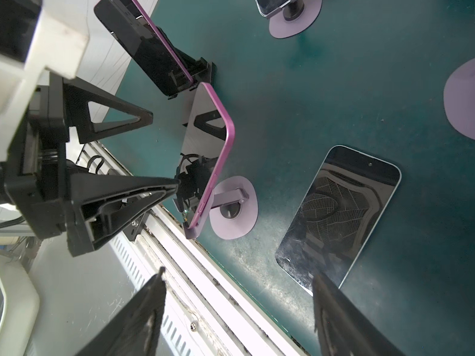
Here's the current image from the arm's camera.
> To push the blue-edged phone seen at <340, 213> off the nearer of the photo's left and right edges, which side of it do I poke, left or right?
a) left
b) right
a
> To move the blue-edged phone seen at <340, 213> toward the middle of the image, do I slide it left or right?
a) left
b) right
a
